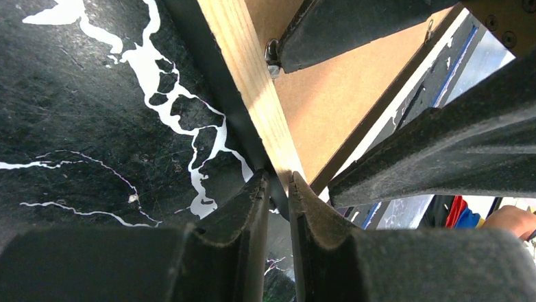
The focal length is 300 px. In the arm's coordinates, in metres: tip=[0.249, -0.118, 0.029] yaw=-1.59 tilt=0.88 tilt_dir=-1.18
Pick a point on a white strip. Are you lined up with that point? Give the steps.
White strip: pixel (388, 114)
Where the gripper would land if lowered straight down: (277, 175)
Error right in the picture ≈ 0.121 m
Error up in the picture ≈ -0.011 m, ignoring height (the point only appears above the landing spot because of the viewpoint)
Picture right, in the arm's axes = (cos(yaw), sin(yaw)) = (cos(-1.59), sin(-1.59)) = (-0.019, -1.000)
Picture up, in the arm's axes = (-sin(yaw), cos(yaw)) = (1.000, -0.019)
Move = error right × picture right + error up × picture up = 0.121 × (-0.019, -1.000) + (-0.011) × (1.000, -0.019) = (-0.013, -0.121) m
Target = tip + move = (0.249, -0.118) + (-0.013, -0.121) = (0.236, -0.239) m
Distance to move = √((-0.013)² + (-0.121)²) = 0.122 m
Lined up (within 0.02 m)? 0.122 ≥ 0.02, so no
